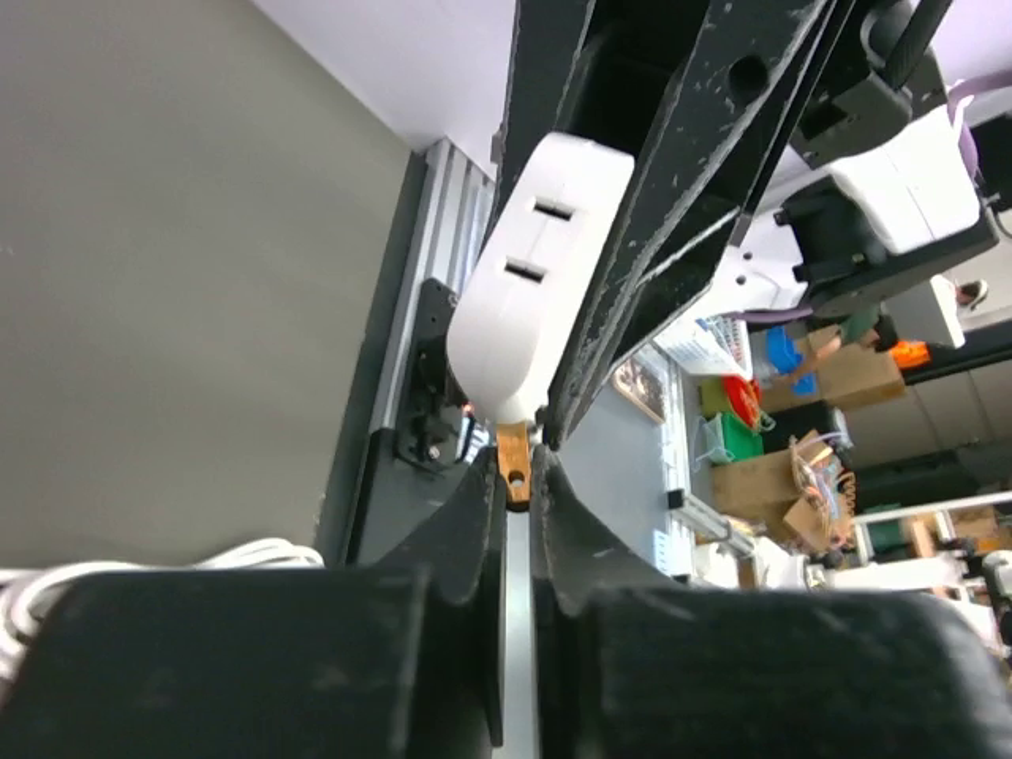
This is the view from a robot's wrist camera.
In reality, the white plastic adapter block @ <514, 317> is 1.9 cm wide.
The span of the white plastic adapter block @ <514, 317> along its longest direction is 5.5 cm.
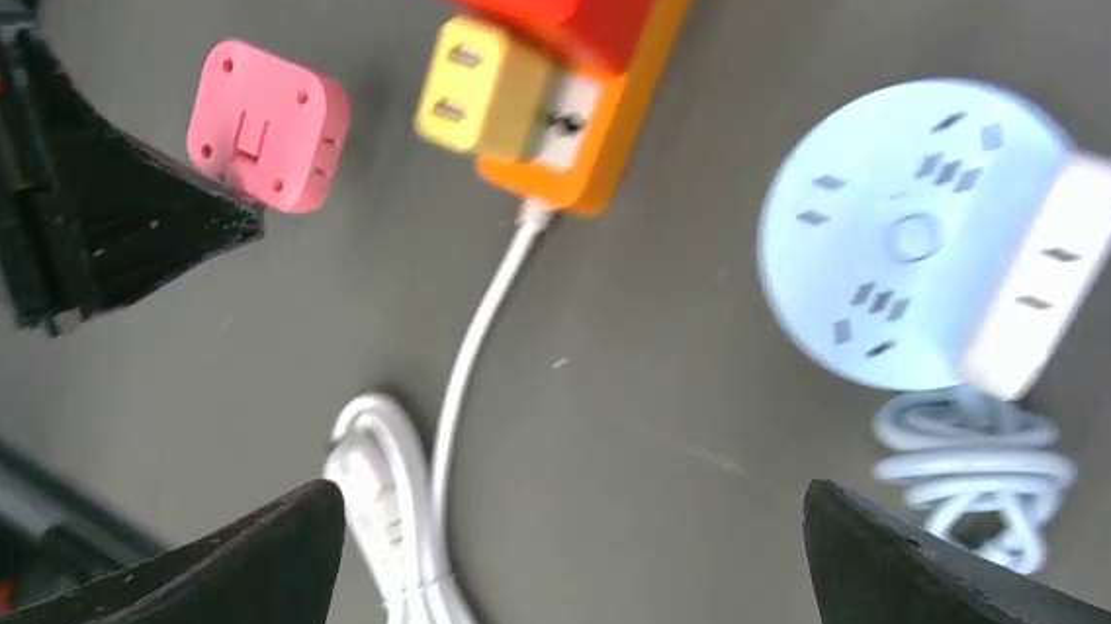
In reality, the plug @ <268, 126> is 6.1 cm wide.
